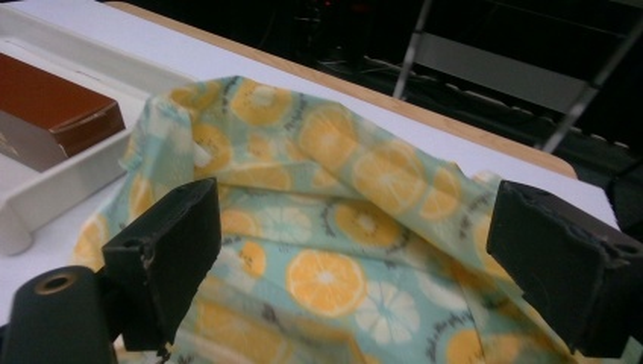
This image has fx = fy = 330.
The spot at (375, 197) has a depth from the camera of 21.9cm.
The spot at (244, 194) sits 25.0cm from the camera.
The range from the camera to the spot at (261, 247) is 22.5cm.
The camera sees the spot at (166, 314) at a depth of 6.7cm.
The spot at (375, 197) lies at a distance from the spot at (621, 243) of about 15.8cm.
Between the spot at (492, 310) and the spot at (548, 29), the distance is 159.7cm.
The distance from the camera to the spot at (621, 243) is 6.3cm.
